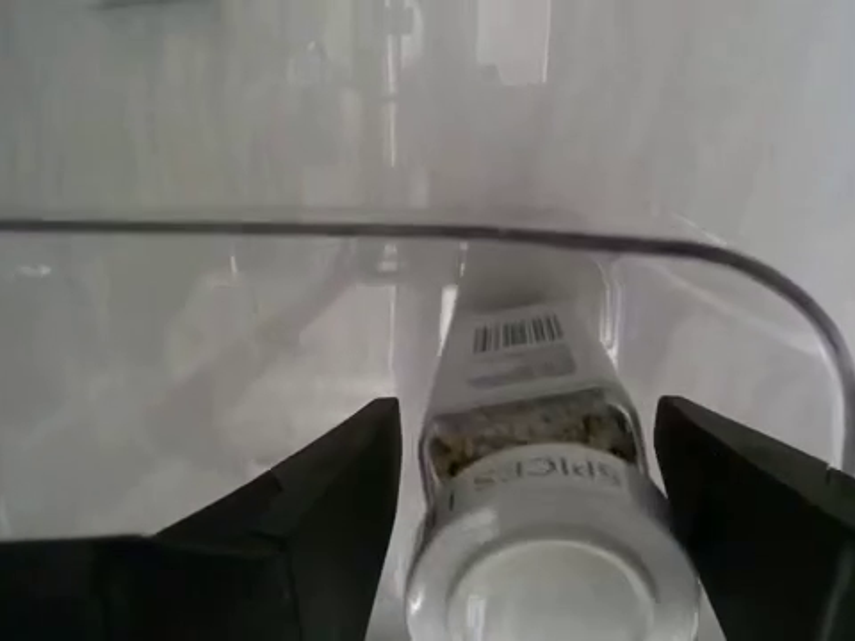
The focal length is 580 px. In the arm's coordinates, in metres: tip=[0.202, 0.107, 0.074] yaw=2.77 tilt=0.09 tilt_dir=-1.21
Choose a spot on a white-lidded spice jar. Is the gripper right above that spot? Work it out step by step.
White-lidded spice jar: at (529, 483)
Going straight down, the gripper lands at: (536, 422)
Error right in the picture ~ -0.001 m
Error up in the picture ~ 0.002 m
Picture right, in the arm's axes = (cos(yaw), sin(yaw)) = (cos(2.77), sin(2.77)) = (-0.932, 0.363)
Picture up, in the arm's axes = (-sin(yaw), cos(yaw)) = (-0.363, -0.932)
Move = error right * picture right + error up * picture up = -0.001 * (-0.932, 0.363) + 0.002 * (-0.363, -0.932) = (0.000, -0.002) m
Target = tip + move = (0.202, 0.107) + (0.000, -0.002) = (0.202, 0.105) m
Distance to move = sqrt(0.000**2 + (-0.002)**2) = 0.002 m
Lined up (within 0.02 m)? 0.002 < 0.02, so yes
